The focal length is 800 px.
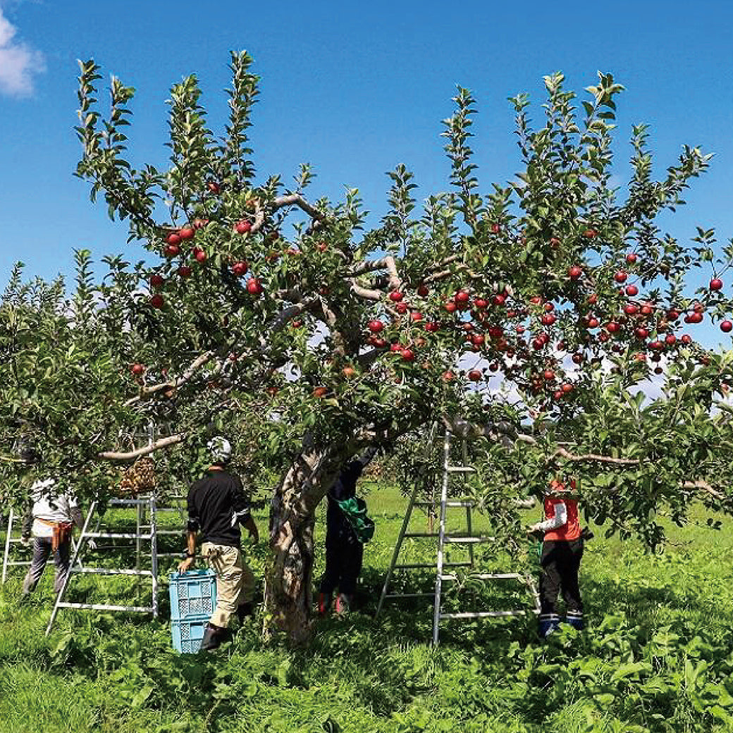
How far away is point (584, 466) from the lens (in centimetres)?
487

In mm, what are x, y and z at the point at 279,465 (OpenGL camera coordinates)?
(-783, -891, -7191)

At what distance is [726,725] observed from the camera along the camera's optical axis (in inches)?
207

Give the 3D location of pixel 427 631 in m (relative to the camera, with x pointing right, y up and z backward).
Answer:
(0.63, -2.74, -8.29)

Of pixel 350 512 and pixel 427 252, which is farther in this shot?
pixel 350 512

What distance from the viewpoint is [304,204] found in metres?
6.93

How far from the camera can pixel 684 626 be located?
25.8ft

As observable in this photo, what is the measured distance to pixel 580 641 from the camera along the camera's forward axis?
6.99 metres

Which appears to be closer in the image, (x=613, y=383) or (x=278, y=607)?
(x=613, y=383)

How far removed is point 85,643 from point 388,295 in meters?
4.14

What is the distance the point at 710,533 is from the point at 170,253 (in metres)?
16.5

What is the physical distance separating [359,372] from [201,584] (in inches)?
135

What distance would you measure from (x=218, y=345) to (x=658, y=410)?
3209mm

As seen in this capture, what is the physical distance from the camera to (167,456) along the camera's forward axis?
920cm

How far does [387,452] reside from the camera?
21.7 feet

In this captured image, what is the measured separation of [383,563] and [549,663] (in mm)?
5732

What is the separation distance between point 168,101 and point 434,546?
10.7m

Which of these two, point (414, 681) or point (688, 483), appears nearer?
point (688, 483)

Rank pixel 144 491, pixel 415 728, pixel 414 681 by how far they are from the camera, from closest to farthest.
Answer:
pixel 415 728
pixel 414 681
pixel 144 491

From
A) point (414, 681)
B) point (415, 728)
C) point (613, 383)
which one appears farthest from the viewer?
point (414, 681)

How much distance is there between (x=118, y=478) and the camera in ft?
19.6

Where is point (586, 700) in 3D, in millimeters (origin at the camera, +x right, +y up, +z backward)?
(1602, -2433, -5816)

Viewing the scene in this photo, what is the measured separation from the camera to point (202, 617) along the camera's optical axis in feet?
24.8
